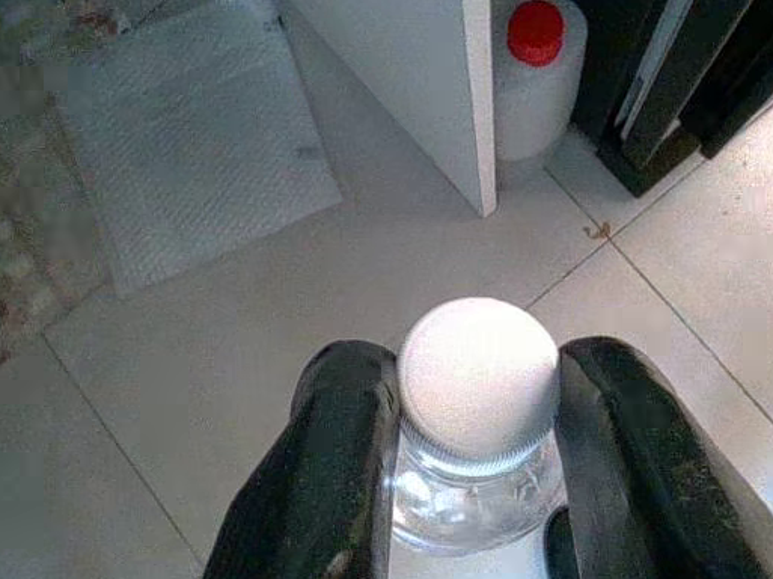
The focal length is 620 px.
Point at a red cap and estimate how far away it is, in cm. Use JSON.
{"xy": [537, 38], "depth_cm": 44.5}
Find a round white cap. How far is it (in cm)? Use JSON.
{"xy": [479, 370], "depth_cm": 9.5}
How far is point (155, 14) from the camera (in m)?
0.758
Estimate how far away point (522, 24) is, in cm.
44.4
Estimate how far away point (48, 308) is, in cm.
74.9
